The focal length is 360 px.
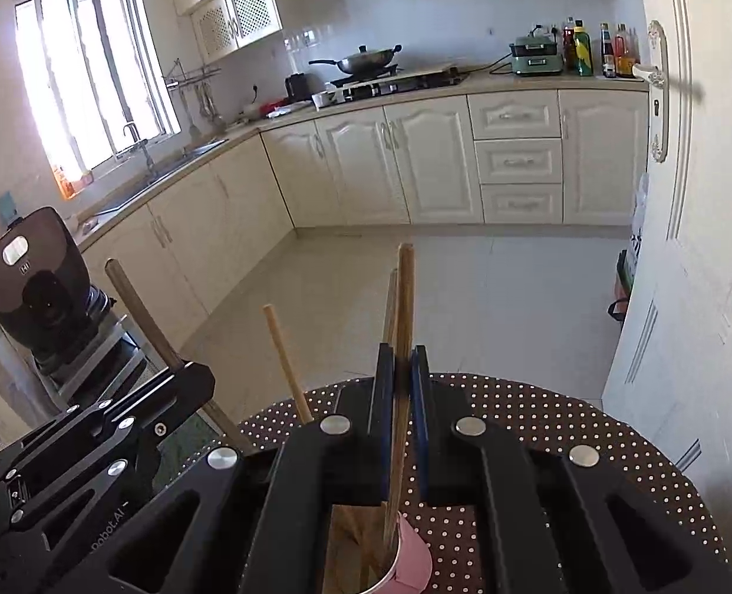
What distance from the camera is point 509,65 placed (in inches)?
59.23

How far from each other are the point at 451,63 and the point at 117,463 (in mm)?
2154

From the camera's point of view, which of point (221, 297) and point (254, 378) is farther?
point (221, 297)

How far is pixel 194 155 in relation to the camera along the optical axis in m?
1.772

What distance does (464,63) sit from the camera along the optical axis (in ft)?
5.443

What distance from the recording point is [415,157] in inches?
64.69

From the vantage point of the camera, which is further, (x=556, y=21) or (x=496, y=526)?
(x=556, y=21)

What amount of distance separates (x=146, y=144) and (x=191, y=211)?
2.291 ft

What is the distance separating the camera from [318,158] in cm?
185.8

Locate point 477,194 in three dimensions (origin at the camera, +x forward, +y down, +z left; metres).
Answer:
(1.644, -0.489, -0.530)

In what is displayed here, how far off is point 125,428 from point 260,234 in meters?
2.021

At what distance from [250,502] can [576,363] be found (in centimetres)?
124.3

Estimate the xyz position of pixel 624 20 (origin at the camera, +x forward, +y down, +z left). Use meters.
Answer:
(0.970, -1.241, -1.152)

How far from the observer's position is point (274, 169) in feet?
6.638

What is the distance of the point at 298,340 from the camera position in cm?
154.9

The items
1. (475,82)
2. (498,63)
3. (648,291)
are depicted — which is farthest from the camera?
(498,63)

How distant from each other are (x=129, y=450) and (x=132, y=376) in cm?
88.6

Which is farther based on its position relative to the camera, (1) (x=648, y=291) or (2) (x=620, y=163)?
(2) (x=620, y=163)

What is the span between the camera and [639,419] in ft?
1.940

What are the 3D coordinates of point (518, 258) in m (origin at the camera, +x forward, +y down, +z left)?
(1.553, -0.168, -0.691)

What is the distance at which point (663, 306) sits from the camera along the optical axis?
50.1 centimetres

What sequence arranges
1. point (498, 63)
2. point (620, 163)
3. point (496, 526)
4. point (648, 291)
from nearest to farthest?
point (496, 526) → point (648, 291) → point (620, 163) → point (498, 63)

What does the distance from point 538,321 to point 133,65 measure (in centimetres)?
265.9
